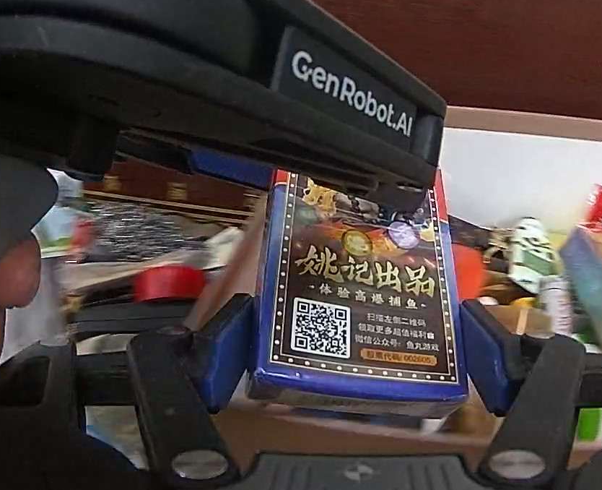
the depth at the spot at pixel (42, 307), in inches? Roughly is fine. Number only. 12
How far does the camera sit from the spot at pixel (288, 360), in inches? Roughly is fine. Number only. 5
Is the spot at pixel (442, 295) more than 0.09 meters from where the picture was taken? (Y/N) Y
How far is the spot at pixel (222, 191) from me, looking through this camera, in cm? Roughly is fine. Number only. 47
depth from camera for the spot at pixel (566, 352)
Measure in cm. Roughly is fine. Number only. 9
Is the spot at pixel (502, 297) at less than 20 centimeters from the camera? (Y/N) N
